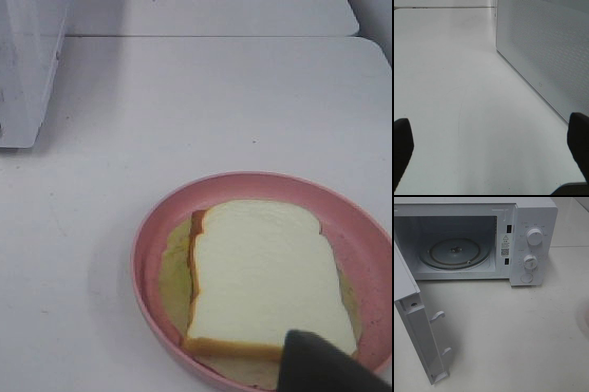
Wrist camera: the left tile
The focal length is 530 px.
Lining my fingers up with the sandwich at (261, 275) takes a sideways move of 0.101m to the right.
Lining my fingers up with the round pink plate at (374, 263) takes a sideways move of 0.202m to the right.
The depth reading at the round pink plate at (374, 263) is 0.418m.
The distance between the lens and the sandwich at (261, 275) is 0.372m.
